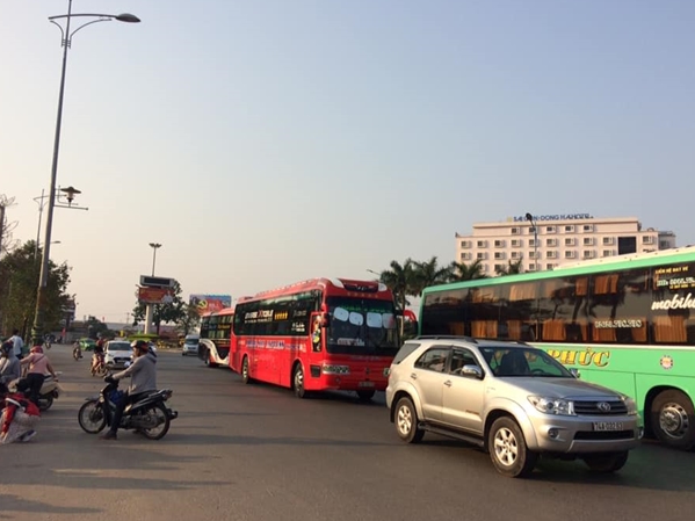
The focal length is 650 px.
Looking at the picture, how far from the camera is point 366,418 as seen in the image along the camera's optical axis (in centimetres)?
1438

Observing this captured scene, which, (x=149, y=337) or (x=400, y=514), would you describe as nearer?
(x=400, y=514)

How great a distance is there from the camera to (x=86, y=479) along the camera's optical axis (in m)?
7.78

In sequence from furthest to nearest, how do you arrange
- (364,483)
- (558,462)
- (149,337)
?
1. (149,337)
2. (558,462)
3. (364,483)

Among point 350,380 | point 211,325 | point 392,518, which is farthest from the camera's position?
point 211,325

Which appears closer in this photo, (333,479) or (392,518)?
(392,518)

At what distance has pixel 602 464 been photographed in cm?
866

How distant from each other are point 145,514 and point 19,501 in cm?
152

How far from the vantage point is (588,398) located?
799 cm

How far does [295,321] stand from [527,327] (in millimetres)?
7208

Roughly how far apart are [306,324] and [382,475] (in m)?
10.2

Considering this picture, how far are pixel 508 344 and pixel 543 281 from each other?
5278 mm

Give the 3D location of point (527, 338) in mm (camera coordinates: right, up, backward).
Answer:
(4096, -1774, -14827)

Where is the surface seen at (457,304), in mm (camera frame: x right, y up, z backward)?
(2993, -1201, -17658)

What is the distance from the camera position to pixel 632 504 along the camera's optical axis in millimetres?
7096

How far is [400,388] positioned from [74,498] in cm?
564

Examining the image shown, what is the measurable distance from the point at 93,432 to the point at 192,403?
17.7 ft

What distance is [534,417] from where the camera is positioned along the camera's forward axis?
25.9ft

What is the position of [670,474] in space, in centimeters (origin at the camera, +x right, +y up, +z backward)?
(443, -294, -897)

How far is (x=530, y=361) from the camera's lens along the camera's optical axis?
9437mm

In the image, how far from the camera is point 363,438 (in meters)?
11.4

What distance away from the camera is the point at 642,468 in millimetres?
9299
